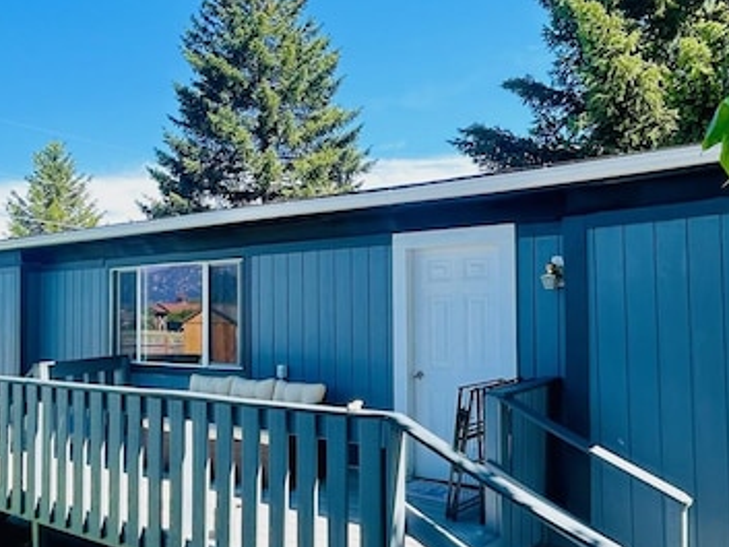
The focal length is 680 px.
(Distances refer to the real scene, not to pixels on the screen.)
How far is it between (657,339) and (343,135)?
1945 cm

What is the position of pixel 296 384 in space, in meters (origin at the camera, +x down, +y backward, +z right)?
(0.99, -6.02, -0.61)

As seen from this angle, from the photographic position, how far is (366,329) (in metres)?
5.78

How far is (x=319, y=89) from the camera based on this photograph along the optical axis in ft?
74.6

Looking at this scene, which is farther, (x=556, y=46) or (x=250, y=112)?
(x=250, y=112)

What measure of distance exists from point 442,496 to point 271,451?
77.5 inches

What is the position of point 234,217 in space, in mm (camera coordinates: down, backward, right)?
(-512, -6298, -1206)

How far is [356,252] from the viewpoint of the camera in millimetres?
5855

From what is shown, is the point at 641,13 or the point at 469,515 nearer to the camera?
the point at 469,515

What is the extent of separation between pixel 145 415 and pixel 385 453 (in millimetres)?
1824

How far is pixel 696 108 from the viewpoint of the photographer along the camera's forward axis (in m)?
11.1

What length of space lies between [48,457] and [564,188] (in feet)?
13.0

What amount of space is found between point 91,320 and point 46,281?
1.08 m

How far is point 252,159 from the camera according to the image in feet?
69.1

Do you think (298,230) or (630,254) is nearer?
(630,254)

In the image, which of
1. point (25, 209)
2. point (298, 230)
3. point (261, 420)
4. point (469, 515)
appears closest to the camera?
point (261, 420)

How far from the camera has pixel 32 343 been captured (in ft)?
28.0

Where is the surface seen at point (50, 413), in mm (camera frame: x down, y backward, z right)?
(990, -4731, -2210)

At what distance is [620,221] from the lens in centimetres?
417

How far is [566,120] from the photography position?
14.4 meters

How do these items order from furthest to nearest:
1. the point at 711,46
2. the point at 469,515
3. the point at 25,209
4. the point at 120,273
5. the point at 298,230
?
1. the point at 25,209
2. the point at 711,46
3. the point at 120,273
4. the point at 298,230
5. the point at 469,515

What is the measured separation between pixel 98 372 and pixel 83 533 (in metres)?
3.20

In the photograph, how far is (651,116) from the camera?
11430 mm
